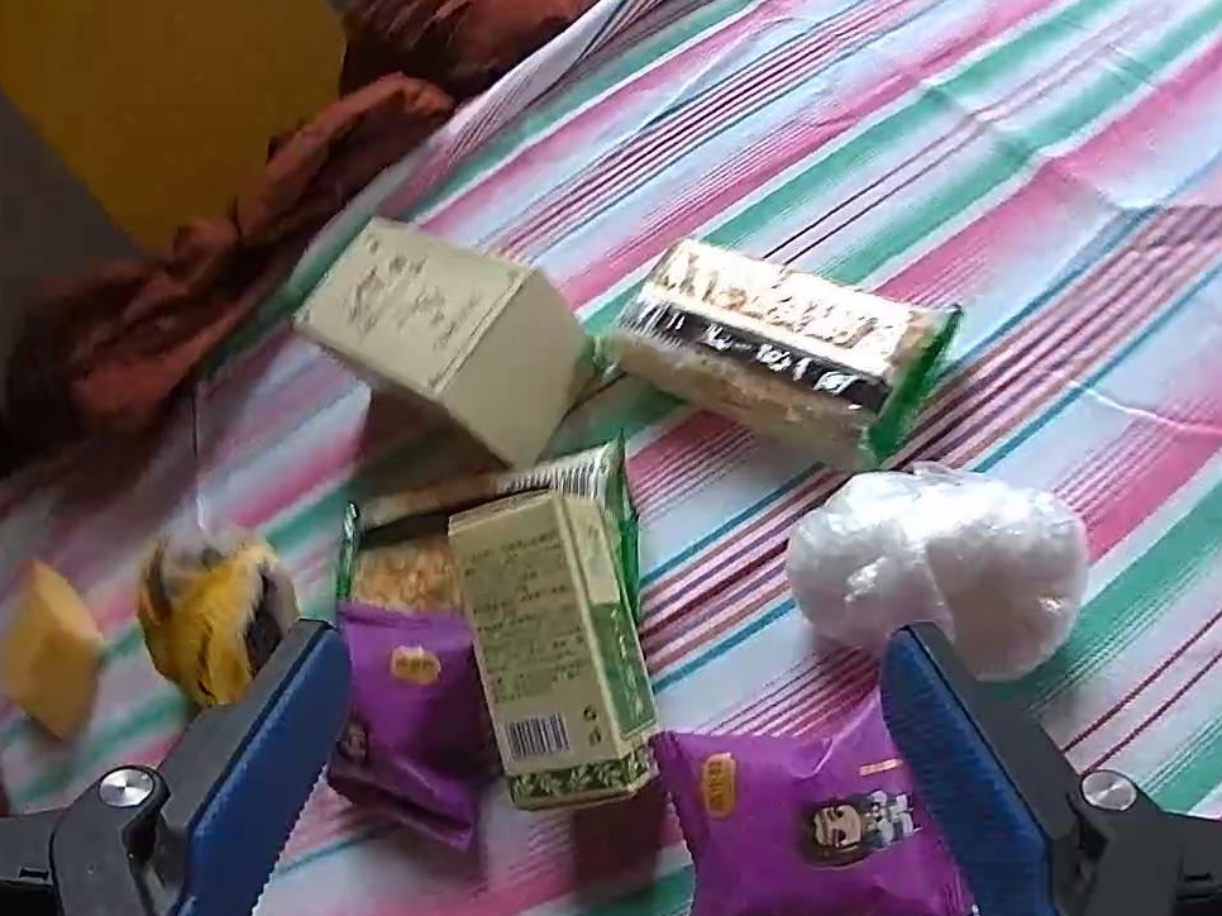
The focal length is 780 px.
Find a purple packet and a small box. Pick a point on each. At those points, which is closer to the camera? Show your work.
Purple packet: pixel (415, 752), depth ≈ 18.6 cm
Small box: pixel (472, 334), depth ≈ 22.7 cm
Depths: 18.6 < 22.7
Closer: purple packet
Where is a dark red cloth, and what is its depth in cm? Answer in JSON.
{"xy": [457, 20], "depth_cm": 51.9}
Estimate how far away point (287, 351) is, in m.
0.355
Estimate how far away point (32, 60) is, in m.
0.670
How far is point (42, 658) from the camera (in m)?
0.273
